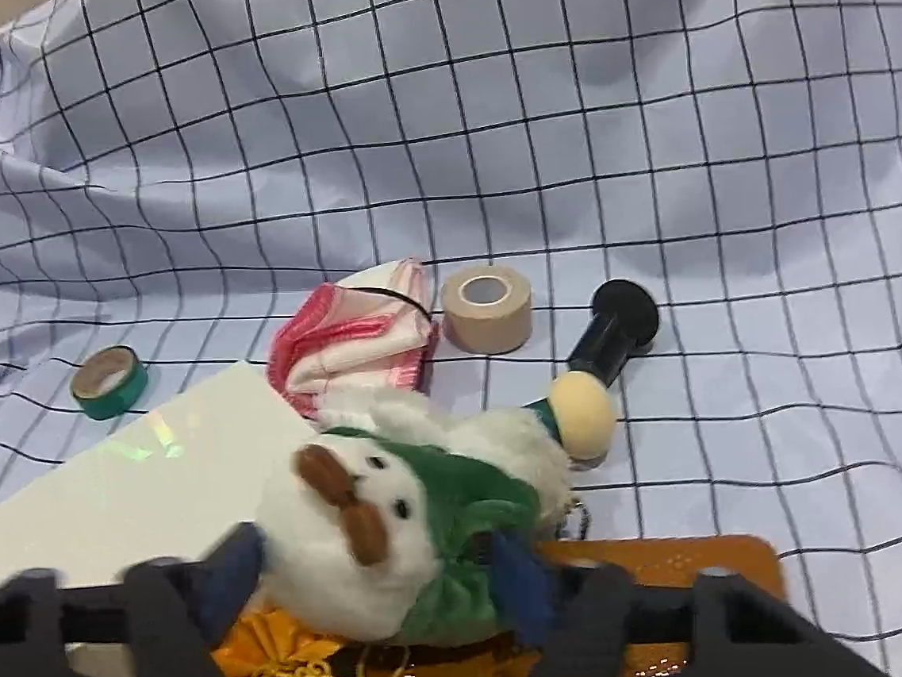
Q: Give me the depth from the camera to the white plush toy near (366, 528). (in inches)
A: Approximately 4.6 inches.
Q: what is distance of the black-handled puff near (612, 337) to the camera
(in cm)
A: Somewhere near 27.0 centimetres.
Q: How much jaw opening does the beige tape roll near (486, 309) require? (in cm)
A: Something like 4.6 centimetres.
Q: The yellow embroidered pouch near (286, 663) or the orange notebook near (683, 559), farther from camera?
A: It's the orange notebook.
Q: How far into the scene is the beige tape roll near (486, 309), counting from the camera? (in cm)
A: Approximately 29.5 centimetres.
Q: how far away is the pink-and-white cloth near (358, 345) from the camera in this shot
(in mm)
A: About 269 millimetres.
